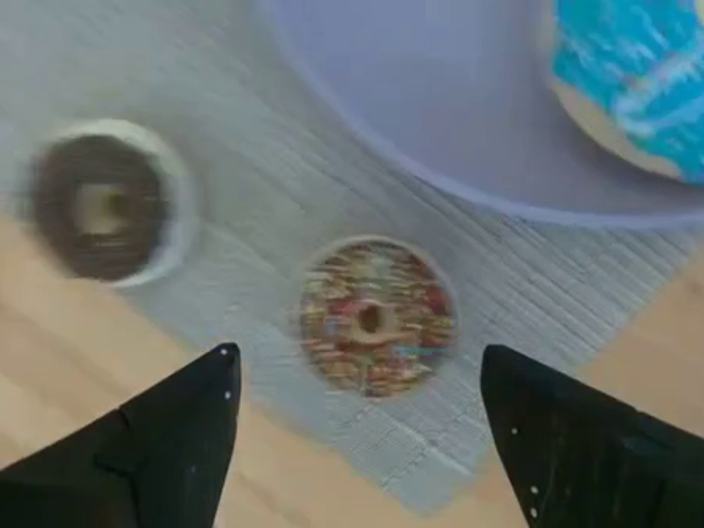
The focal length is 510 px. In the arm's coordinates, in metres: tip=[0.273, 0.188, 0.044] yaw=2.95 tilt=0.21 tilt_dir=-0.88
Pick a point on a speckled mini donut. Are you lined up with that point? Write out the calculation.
Speckled mini donut: pixel (376, 319)
Where the gripper would land: (384, 315)
Offset right in the image ≈ -0.003 m
Offset up in the image ≈ -0.002 m
Image right, in the arm's axes = (cos(yaw), sin(yaw)) = (cos(2.95), sin(2.95)) = (-0.982, 0.190)
Image up, in the arm's axes = (-sin(yaw), cos(yaw)) = (-0.190, -0.982)
Move = offset right · image right + offset up · image up = -0.003 · (-0.982, 0.190) + (-0.002) · (-0.190, -0.982) = (0.003, 0.001) m
New position = tip + move = (0.273, 0.188) + (0.003, 0.001) = (0.276, 0.189) m
Distance to move = √(0.003² + 0.001²) = 0.003 m
Lined up (within 0.02 m)? 0.003 < 0.02, so yes
